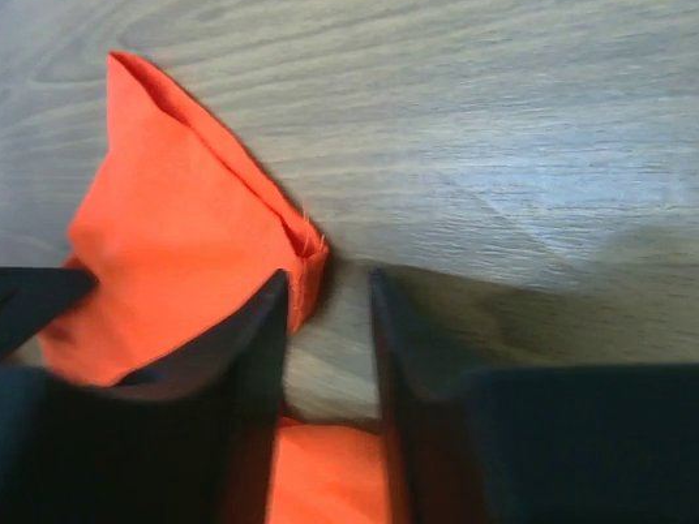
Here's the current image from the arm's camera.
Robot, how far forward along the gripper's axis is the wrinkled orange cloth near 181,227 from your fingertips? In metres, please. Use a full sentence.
Along where the gripper points, the separation between its tips and the wrinkled orange cloth near 181,227 is 0.050m.
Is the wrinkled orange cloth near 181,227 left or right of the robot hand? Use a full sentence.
To line up with the wrinkled orange cloth near 181,227, the gripper must shift left.
